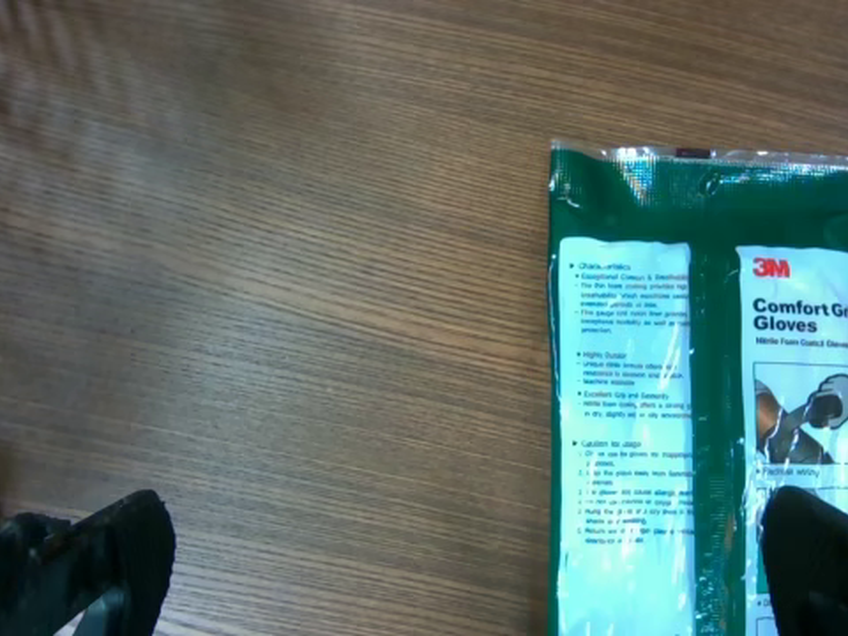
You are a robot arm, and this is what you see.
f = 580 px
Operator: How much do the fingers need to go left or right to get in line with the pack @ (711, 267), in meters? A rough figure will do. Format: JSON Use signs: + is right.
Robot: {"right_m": 0.10}
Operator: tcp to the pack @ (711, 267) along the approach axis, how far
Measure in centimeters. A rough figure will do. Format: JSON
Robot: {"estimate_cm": 15}
